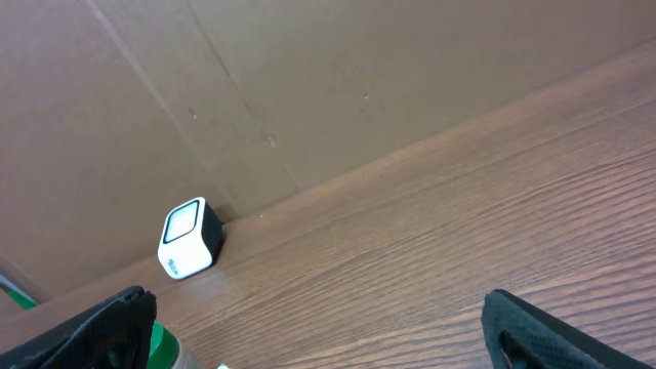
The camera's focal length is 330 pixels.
So which is further, the spot at (x=419, y=104) or the spot at (x=120, y=270)? Answer: spot at (x=120, y=270)
Guess how far the spot at (x=129, y=99) is from the lens. (in centimetres) Answer: 60.6
is the spot at (x=481, y=141) more distant from the lens than the spot at (x=316, y=288)
Reply YES or NO. Answer: YES
